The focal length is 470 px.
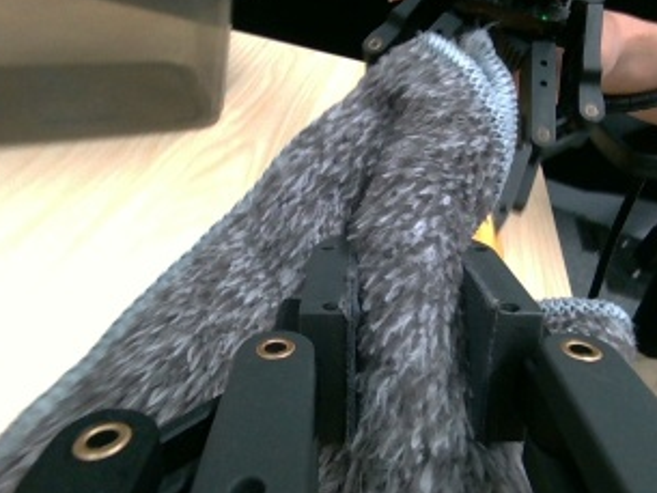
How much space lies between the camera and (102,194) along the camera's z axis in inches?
11.54

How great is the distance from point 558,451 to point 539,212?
0.315 m

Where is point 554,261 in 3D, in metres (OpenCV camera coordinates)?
(0.153, 0.010, 0.306)

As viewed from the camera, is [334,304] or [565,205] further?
[565,205]

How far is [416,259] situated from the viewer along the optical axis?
0.090m

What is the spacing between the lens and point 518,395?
7.7cm

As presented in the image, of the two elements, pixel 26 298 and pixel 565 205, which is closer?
pixel 26 298

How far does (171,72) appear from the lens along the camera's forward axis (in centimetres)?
32.5

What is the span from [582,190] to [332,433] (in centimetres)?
149.6

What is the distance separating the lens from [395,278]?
89 mm

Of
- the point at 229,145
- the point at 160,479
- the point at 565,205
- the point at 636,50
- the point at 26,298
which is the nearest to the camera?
the point at 160,479

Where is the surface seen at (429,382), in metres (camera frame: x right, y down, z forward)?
(0.017, 0.023, 0.079)

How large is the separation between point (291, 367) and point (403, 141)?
0.075 meters

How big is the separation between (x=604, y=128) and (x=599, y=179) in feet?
3.647

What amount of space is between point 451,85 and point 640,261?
1510 millimetres

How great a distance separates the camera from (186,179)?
31.6cm

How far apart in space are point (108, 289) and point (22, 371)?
5.2cm

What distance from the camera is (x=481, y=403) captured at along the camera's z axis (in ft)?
0.263

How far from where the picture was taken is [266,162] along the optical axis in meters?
0.343

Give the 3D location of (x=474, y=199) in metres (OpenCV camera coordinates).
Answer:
(0.036, -0.011, 0.111)

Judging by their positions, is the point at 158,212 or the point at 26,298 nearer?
the point at 26,298

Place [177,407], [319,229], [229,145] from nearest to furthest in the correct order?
[177,407], [319,229], [229,145]

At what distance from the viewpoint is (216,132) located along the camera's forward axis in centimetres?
36.5
